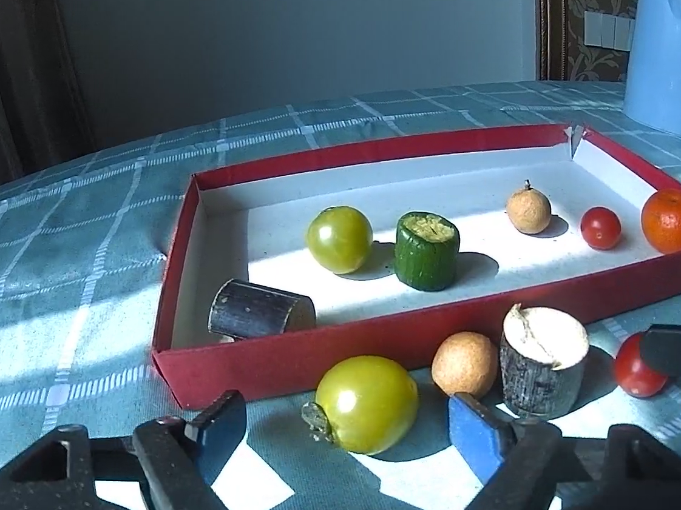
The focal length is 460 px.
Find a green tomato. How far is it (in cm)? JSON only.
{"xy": [339, 238], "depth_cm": 22.4}
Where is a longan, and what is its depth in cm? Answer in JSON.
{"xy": [529, 212], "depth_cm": 25.0}
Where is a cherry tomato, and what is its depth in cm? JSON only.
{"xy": [640, 369], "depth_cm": 14.9}
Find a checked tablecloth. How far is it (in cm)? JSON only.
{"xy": [25, 268], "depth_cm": 28.4}
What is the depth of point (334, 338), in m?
0.158
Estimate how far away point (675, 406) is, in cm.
14.7
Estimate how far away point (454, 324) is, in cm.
16.6
